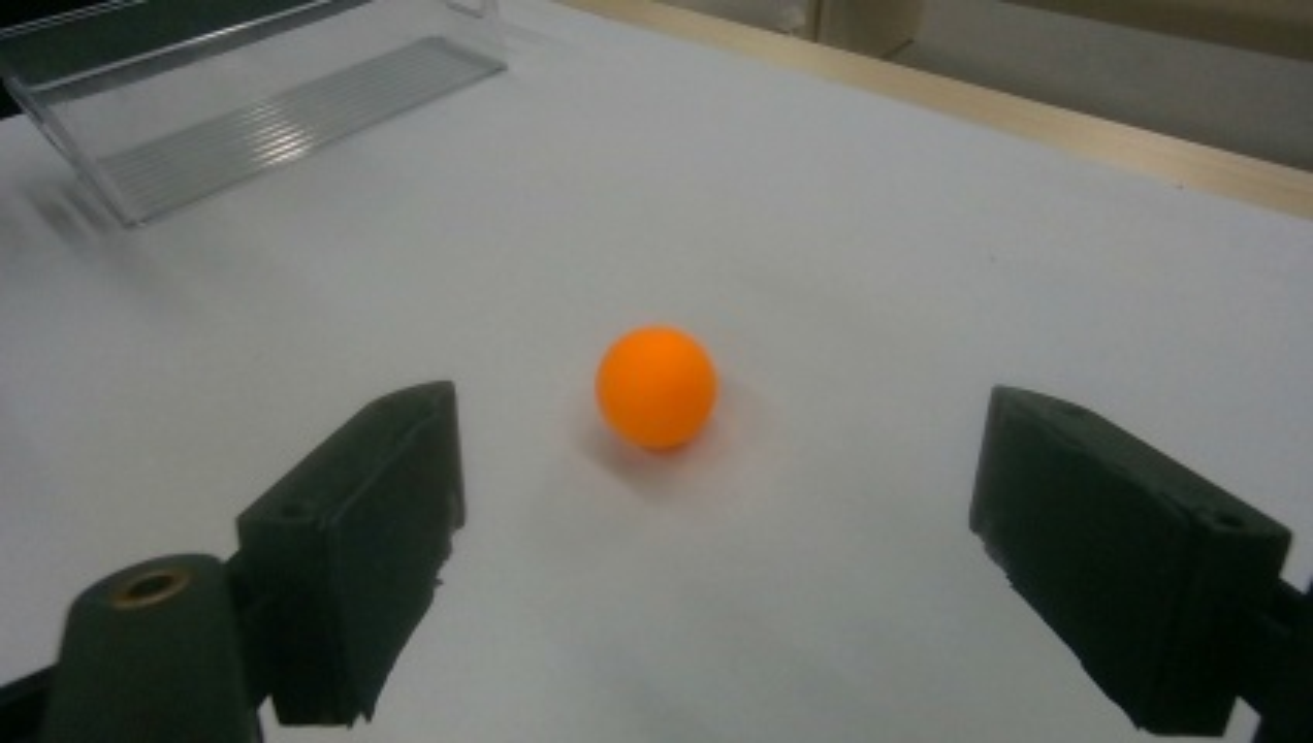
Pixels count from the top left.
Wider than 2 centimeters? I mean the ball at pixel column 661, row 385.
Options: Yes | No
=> Yes
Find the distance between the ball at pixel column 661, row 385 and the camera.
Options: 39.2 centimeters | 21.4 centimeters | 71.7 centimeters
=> 21.4 centimeters
